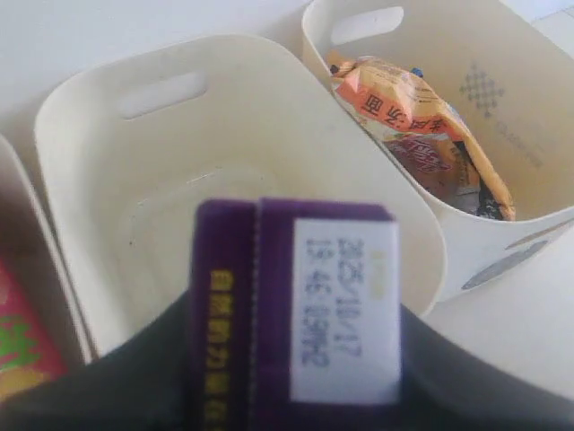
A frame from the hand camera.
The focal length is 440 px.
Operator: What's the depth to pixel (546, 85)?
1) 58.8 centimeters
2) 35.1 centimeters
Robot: 2)
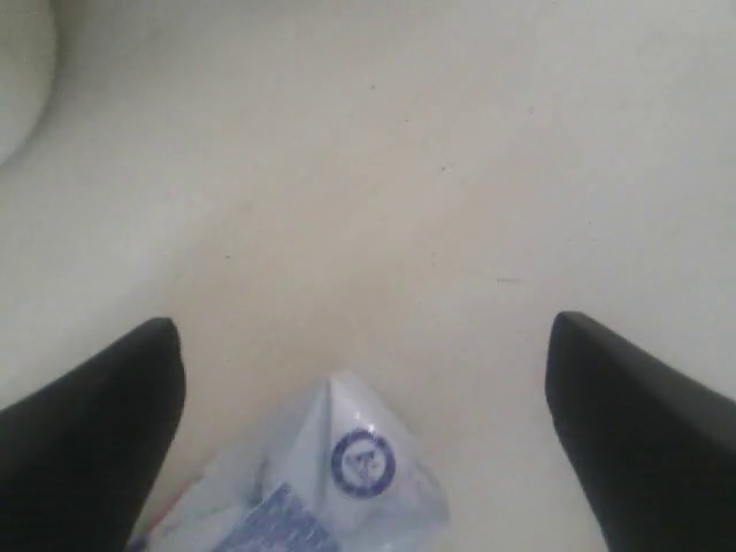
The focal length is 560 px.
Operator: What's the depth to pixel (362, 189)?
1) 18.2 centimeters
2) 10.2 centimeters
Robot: 1)
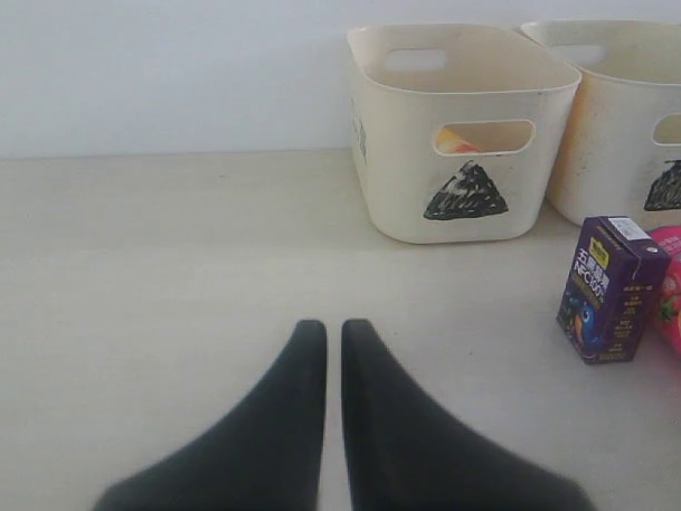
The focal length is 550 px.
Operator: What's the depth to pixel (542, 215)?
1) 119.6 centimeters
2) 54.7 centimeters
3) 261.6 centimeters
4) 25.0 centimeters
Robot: 2)
